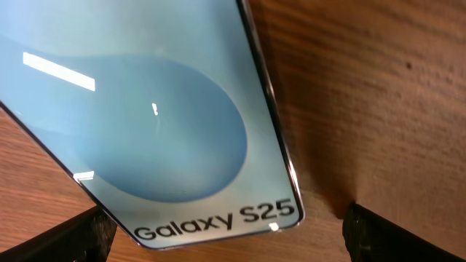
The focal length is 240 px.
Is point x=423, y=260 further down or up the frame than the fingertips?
down

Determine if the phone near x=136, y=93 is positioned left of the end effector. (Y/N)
Y

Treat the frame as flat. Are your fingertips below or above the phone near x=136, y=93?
below

